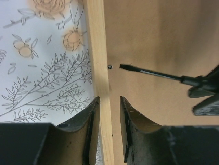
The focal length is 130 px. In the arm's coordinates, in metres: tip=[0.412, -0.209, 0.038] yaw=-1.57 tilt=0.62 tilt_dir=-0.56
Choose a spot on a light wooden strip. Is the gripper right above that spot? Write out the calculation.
Light wooden strip: pixel (99, 51)
Going straight down, the gripper lands at: (107, 97)
Offset right in the picture ≈ -0.009 m
Offset up in the picture ≈ 0.053 m
Picture right, in the arm's axes = (cos(yaw), sin(yaw)) = (cos(-1.57), sin(-1.57)) = (0.001, -1.000)
Picture up, in the arm's axes = (-sin(yaw), cos(yaw)) = (1.000, 0.001)
Move = offset right × picture right + offset up × picture up = -0.009 × (0.001, -1.000) + 0.053 × (1.000, 0.001) = (0.053, 0.009) m
Target = tip + move = (0.412, -0.209) + (0.053, 0.009) = (0.465, -0.200) m
Length of the move = √(0.053² + 0.009²) = 0.054 m
Lined up (within 0.02 m)? 0.054 ≥ 0.02, so no
